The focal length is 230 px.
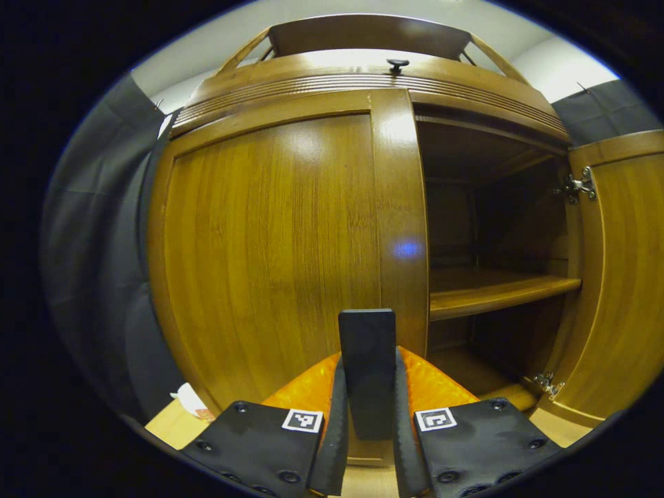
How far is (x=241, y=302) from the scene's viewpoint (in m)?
0.183

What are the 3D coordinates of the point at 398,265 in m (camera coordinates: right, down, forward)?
(0.049, 0.014, 0.158)

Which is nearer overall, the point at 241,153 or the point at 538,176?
the point at 241,153

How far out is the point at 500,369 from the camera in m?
0.331

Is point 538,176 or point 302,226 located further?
point 538,176

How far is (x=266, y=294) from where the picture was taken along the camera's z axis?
0.586 ft

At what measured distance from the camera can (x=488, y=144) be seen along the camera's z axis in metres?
0.220

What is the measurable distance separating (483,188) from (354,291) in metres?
0.499

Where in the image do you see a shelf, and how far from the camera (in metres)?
[500,291], 0.194 metres

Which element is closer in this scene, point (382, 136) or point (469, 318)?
point (382, 136)

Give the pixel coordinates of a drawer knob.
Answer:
(398, 63)

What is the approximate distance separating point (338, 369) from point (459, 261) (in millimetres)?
511

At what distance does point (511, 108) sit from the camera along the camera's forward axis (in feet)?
0.530

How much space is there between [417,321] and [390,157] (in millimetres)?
149

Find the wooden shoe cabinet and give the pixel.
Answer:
(370, 76)

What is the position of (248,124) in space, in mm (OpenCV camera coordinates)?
(-84, -130, 167)

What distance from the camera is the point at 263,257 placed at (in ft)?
0.587

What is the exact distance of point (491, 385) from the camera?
287 mm

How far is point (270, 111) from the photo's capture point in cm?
16.2

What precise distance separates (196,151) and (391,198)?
0.686 feet
